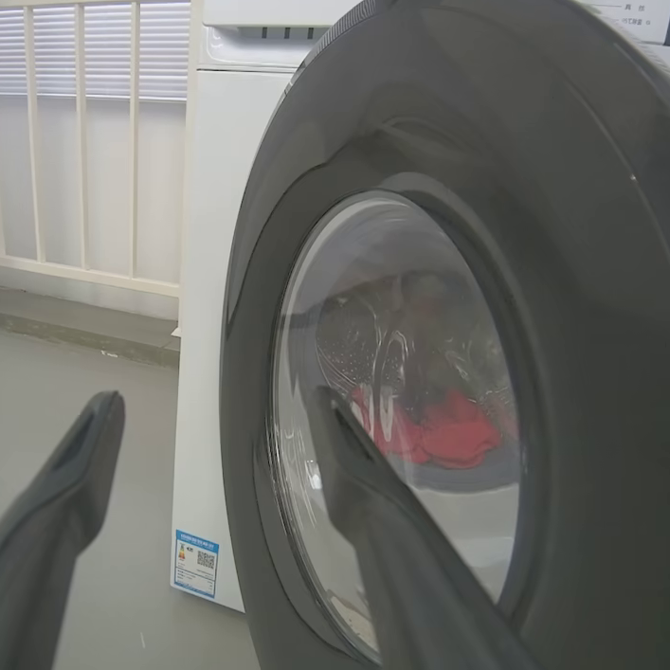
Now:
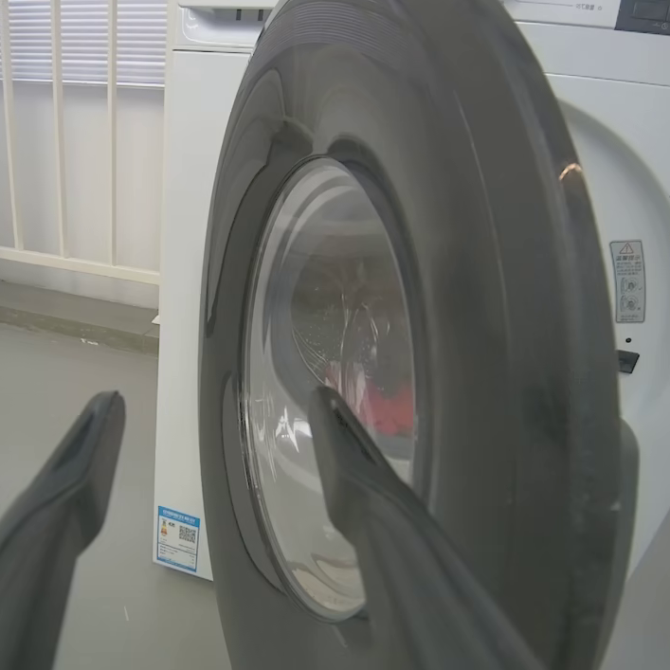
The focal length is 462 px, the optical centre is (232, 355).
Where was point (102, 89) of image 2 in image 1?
[125, 103]
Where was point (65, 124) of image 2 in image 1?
[88, 138]
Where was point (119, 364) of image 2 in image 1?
[138, 376]
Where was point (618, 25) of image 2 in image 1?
[668, 40]
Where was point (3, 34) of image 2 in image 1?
[28, 50]
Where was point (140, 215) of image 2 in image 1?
[161, 228]
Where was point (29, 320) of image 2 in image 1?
[50, 332]
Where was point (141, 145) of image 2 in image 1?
[163, 158]
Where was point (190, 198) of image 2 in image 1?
[213, 219]
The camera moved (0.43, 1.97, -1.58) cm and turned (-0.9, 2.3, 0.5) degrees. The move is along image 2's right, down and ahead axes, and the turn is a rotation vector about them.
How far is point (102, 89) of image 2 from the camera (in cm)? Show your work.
Same point in image 1: (125, 103)
Lens distortion: small
Without the rotation = (125, 103) rotated by (0.9, -2.3, -0.5) degrees = (102, 92)
Parallax in y = 92 - 89 = 3 px, too small to triangulate
Depth ≈ 134.2 cm
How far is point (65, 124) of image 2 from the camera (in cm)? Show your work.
Same point in image 1: (88, 138)
Lens distortion: small
Without the rotation = (88, 138) rotated by (0.9, -2.3, -0.5) degrees = (64, 127)
Parallax in y = 127 - 124 = 3 px, too small to triangulate
Depth ≈ 142.3 cm
